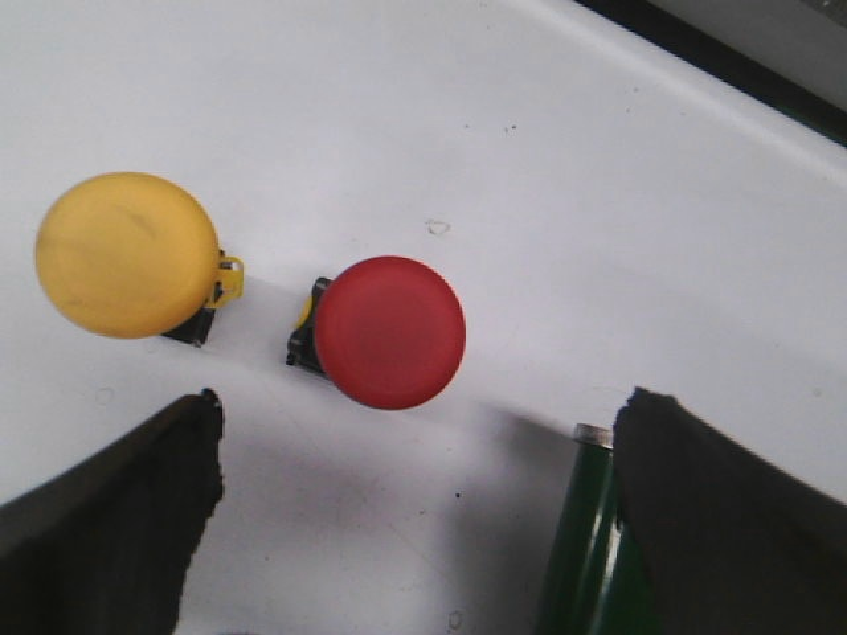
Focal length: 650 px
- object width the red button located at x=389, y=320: 3.8 centimetres
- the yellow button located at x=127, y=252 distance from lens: 14.7 centimetres
